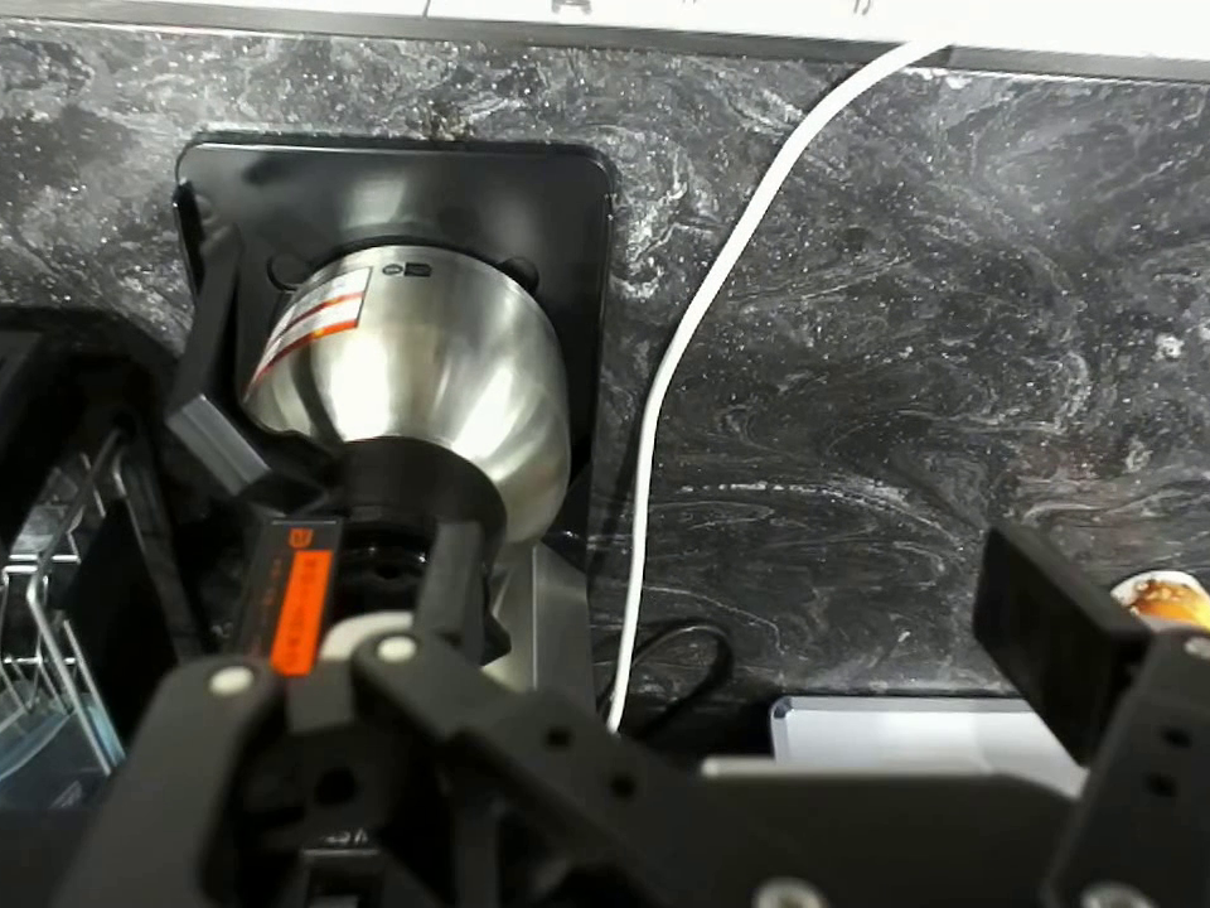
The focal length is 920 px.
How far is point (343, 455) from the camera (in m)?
0.399
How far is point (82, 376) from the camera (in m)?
0.519
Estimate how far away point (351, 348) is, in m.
0.423
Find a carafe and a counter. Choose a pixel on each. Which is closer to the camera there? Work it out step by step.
Carafe: pixel (426, 366), depth ≈ 42.6 cm
Counter: pixel (935, 378), depth ≈ 58.1 cm
Depths: 42.6 < 58.1
Answer: carafe
